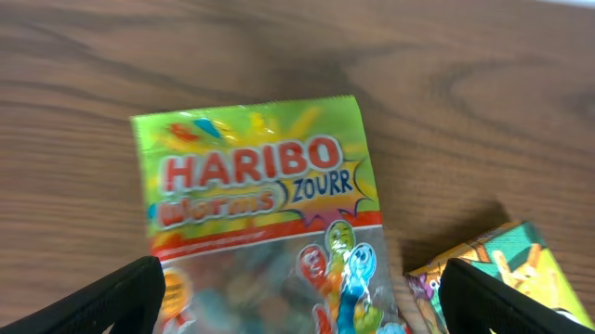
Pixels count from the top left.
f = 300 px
[request] Compare pixel (448,53) with pixel (85,145): which one is closer to the camera?
[reply] pixel (85,145)
[request] Can you tell how far pixel (91,230) is from the camera in centimetres?
[reply] 18.0
[request] Estimate the distance from the camera to pixel (337,186). Give it in centimetres.
[reply] 18.0
[request] Check the photo: how much farther is pixel (395,46) than pixel (304,172) in centimetres?
[reply] 5.3
